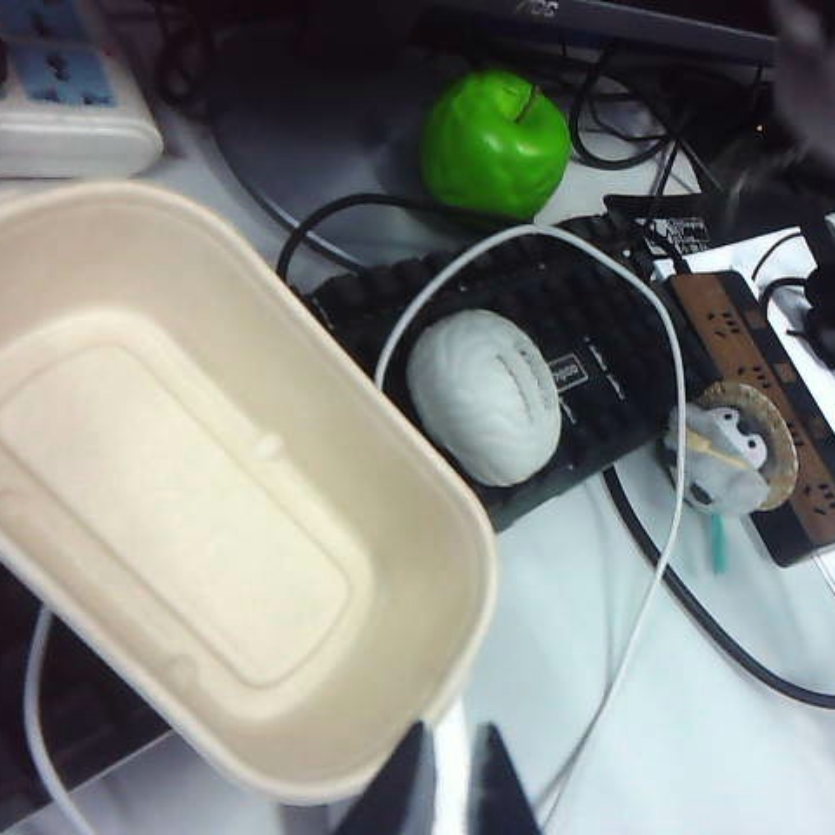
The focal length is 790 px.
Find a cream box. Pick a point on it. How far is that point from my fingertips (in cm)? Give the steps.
Where the fingertips would meet: at (454, 736), depth ≈ 9.5 cm
Cream box: at (223, 472), depth ≈ 26.7 cm
Forward = object depth − fingertip depth = 26.7 − 9.5 = 17.2 cm
Right of the fingertips ≈ -9.5 cm
Down from the fingertips ≈ -2.0 cm
Total distance = √(forward² + right² + down²) = √(17.2² + (-9.5)² + (-2.0)²) = 19.8 cm
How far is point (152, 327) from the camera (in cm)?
26.8
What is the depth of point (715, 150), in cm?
68.6
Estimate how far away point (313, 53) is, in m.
0.451
